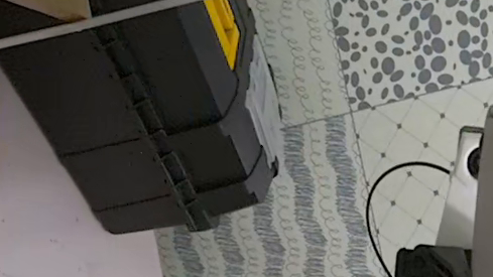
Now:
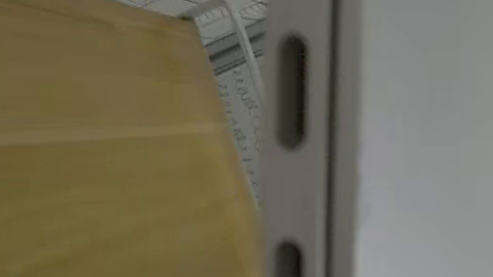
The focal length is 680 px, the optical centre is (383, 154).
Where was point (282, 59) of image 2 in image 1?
moved
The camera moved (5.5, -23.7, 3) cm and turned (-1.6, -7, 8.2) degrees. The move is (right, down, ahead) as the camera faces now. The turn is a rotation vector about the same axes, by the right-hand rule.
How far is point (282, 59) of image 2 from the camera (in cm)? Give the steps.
In image 1: it moved, so can't triangulate
Depth ~ 5.7 cm
